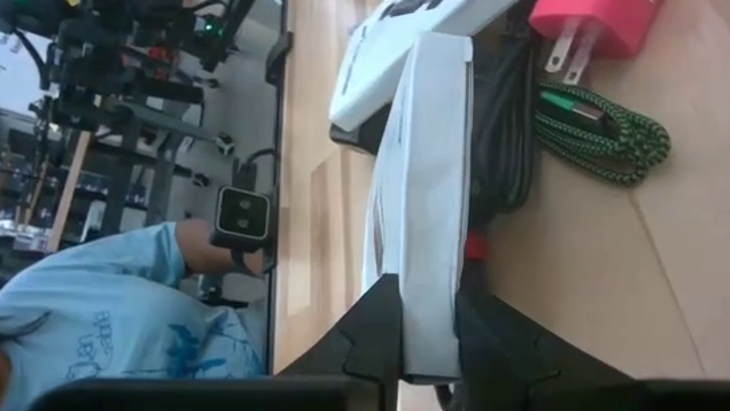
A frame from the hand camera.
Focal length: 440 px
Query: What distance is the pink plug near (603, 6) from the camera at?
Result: around 14.5 centimetres
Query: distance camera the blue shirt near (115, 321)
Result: around 65.2 centimetres
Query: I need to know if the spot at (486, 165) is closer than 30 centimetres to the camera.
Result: yes
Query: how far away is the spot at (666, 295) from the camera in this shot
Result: around 13.3 centimetres
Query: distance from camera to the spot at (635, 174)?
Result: around 14.5 centimetres
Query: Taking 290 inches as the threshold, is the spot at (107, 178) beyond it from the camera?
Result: no
